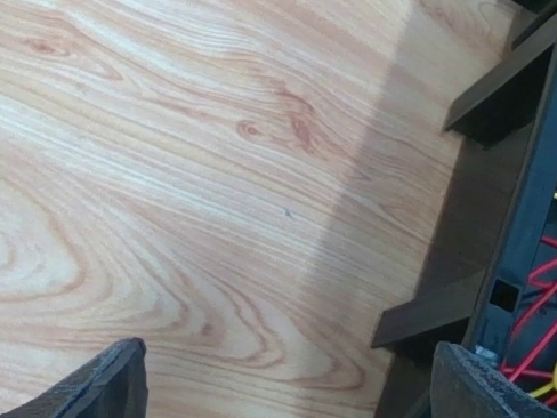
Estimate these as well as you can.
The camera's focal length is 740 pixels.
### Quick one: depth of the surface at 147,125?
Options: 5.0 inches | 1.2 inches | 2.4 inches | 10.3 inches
10.3 inches

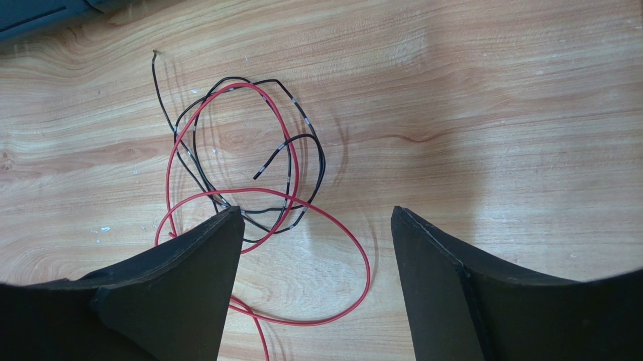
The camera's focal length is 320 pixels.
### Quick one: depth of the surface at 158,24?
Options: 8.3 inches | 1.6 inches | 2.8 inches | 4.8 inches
8.3 inches

